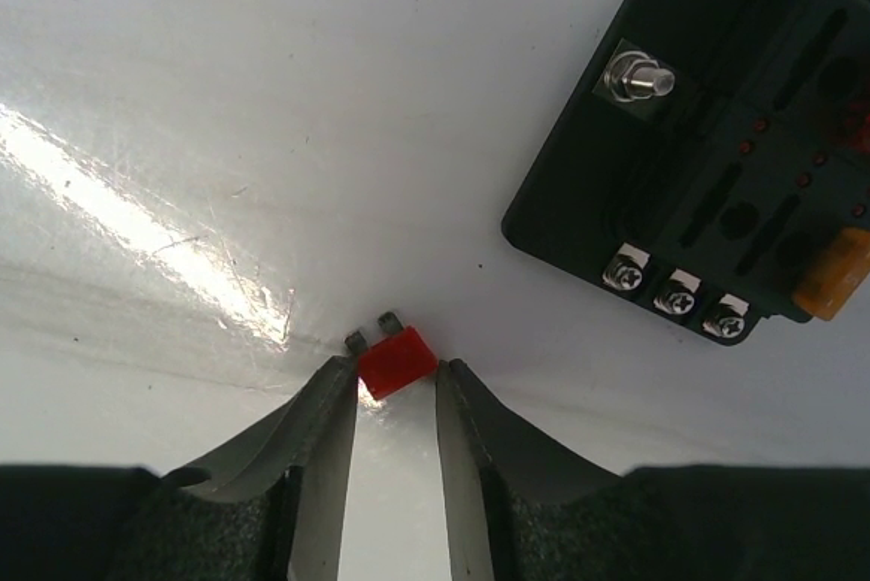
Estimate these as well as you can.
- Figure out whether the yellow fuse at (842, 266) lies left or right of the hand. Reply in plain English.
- Relative to the end effector, the yellow fuse at (842, 266) falls on the right.
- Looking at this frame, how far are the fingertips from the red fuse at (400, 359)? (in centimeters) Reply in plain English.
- The gap between the jaw tips and the red fuse at (400, 359) is about 0.6 cm.
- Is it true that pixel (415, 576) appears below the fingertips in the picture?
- Yes.
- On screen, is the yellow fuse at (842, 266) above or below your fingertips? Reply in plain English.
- In the picture, the yellow fuse at (842, 266) is above the fingertips.
